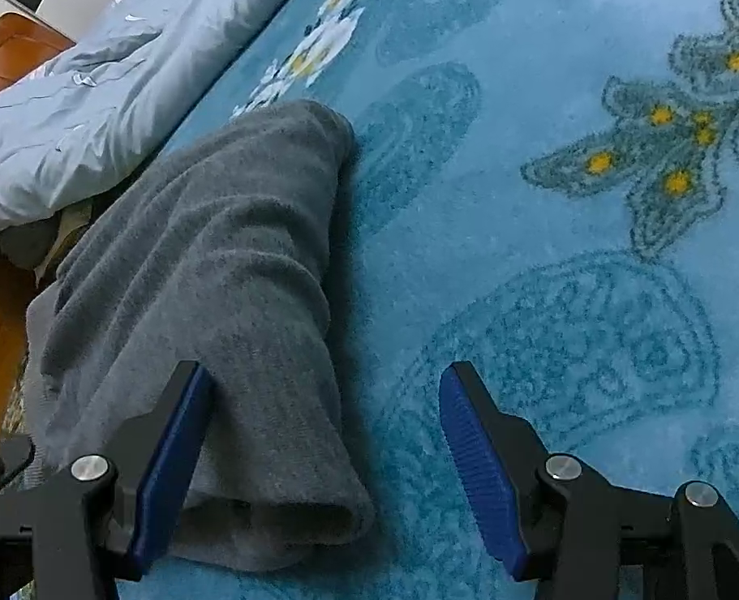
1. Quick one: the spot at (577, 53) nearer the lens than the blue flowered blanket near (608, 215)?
No.
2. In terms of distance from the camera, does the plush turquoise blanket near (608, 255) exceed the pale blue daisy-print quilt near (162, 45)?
No.
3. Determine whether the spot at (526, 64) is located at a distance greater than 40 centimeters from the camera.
No.
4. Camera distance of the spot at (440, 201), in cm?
About 18 centimeters.
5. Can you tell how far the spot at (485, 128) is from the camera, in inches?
About 7 inches.
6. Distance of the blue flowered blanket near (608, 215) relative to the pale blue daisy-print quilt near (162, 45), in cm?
About 75 centimeters.
